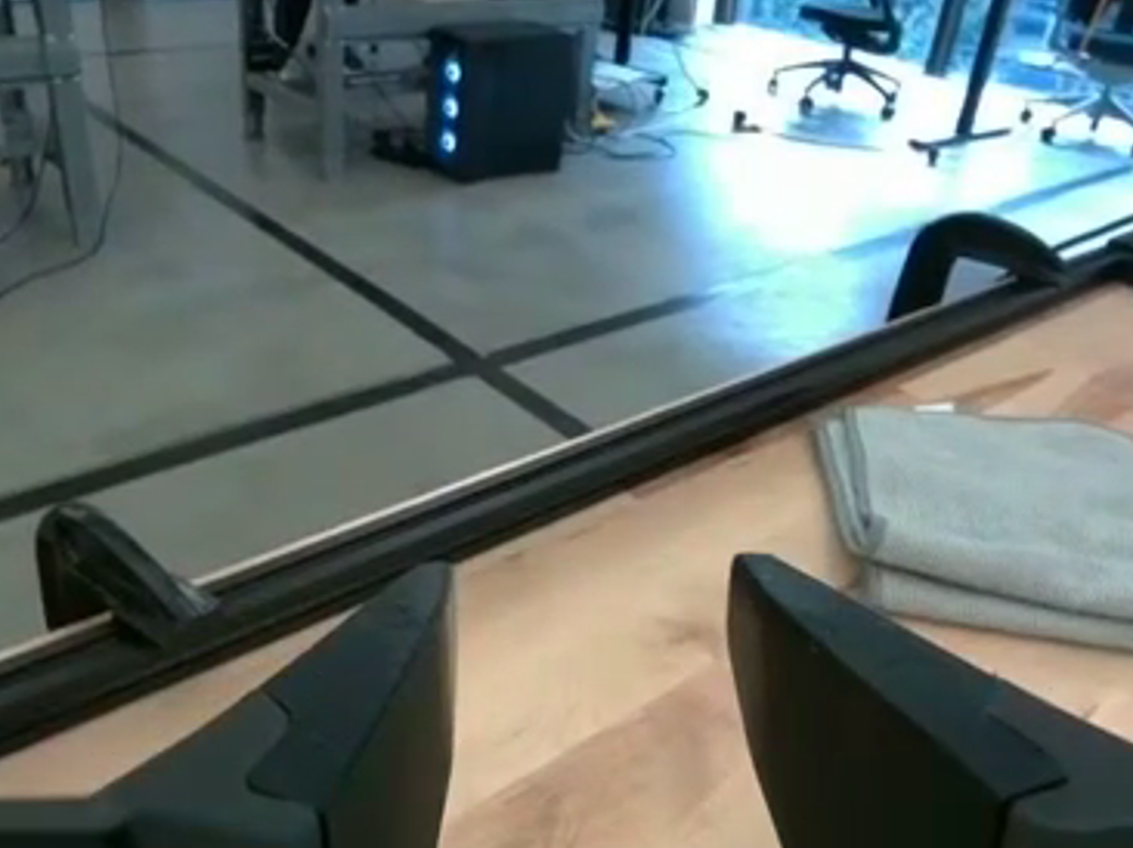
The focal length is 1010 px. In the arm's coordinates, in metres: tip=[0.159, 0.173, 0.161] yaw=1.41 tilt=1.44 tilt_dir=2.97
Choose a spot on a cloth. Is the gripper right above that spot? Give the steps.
Cloth: at (1020, 527)
Spot straight below the gripper: below the picture
Gap right in the picture ≈ 0.218 m
Gap up in the picture ≈ 0.256 m
Picture right, in the arm's axes = (cos(yaw), sin(yaw)) = (cos(1.41), sin(1.41)) = (0.160, 0.987)
Picture up, in the arm's axes = (-sin(yaw), cos(yaw)) = (-0.987, 0.160)
Move = gap right * picture right + gap up * picture up = 0.218 * (0.160, 0.987) + 0.256 * (-0.987, 0.160) = (-0.218, 0.256) m
New position = tip + move = (0.159, 0.173) + (-0.218, 0.256) = (-0.059, 0.429) m
Distance to move = sqrt((-0.218)^2 + 0.256^2) = 0.336 m
Lined up (within 0.02 m)? 0.336 >= 0.02, so no
